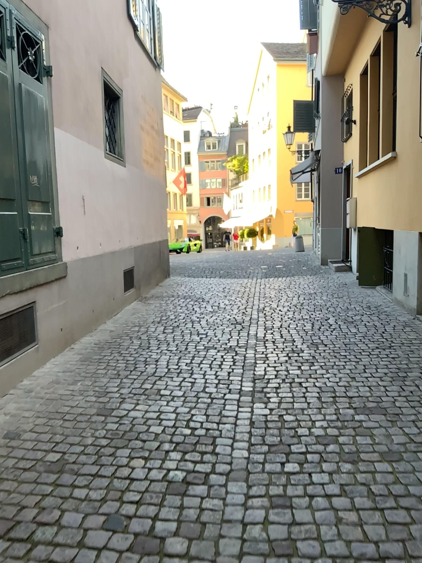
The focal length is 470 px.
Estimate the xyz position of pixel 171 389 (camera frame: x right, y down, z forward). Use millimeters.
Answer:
(-297, 875, 3607)

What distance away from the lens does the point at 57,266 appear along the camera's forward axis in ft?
14.5

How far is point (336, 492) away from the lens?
7.12 ft

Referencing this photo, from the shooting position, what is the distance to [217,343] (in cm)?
491

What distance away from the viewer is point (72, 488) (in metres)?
2.27

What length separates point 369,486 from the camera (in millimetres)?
2211

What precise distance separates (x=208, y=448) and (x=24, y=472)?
3.22ft

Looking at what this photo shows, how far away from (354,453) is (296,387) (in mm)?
1072

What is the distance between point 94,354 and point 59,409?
132cm

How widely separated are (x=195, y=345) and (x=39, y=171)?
88.1 inches

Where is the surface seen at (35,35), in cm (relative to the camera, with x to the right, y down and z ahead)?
(-157, -215, 421)

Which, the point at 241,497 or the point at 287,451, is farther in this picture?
the point at 287,451

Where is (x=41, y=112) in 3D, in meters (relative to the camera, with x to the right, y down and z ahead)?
(-1.52, -1.48, 4.25)

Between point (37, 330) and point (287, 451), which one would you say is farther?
point (37, 330)

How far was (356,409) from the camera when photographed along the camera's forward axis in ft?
10.2

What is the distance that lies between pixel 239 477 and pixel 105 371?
6.48 feet

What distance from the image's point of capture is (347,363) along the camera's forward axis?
4066 mm

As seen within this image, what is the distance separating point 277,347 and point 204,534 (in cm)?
285

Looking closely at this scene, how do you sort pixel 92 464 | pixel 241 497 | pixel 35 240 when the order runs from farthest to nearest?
pixel 35 240
pixel 92 464
pixel 241 497

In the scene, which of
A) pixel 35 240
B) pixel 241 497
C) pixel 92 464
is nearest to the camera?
pixel 241 497

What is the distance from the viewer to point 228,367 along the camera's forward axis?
4.13 m

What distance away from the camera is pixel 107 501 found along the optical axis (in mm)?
2164
